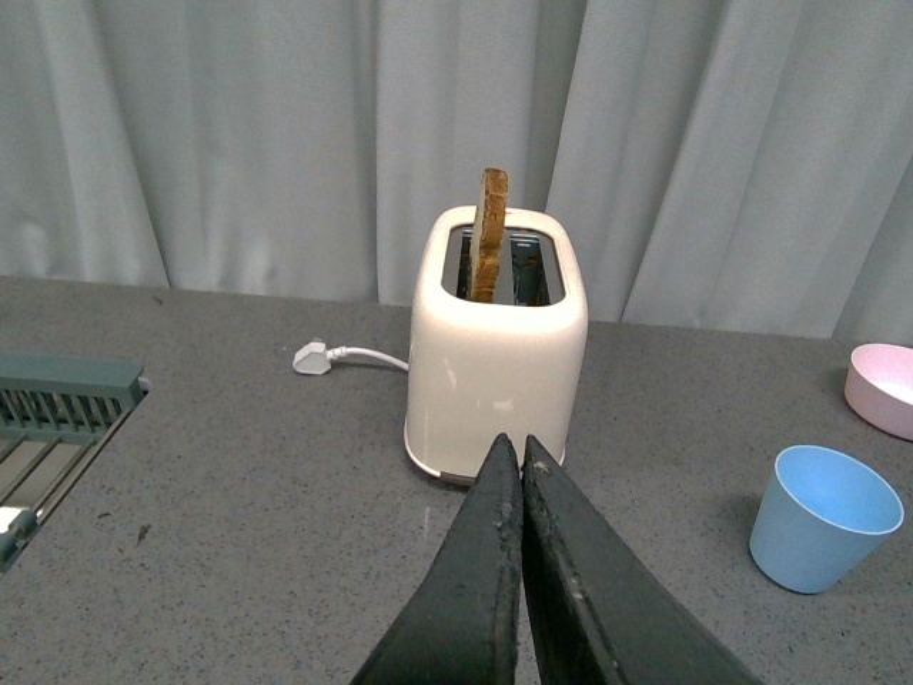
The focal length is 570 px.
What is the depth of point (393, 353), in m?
0.63
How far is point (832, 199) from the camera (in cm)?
60.9
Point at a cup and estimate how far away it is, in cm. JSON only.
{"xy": [803, 550], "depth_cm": 37.7}
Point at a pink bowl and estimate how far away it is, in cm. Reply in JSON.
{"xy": [889, 406], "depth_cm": 54.7}
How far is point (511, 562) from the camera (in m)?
0.07
